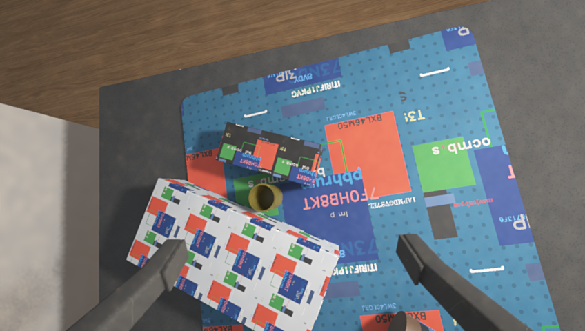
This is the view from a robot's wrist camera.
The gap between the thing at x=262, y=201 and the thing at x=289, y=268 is 0.8 cm.
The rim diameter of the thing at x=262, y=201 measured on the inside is 3.0 cm.
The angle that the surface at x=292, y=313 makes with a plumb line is 90 degrees.
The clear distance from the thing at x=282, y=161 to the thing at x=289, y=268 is 4.6 cm.
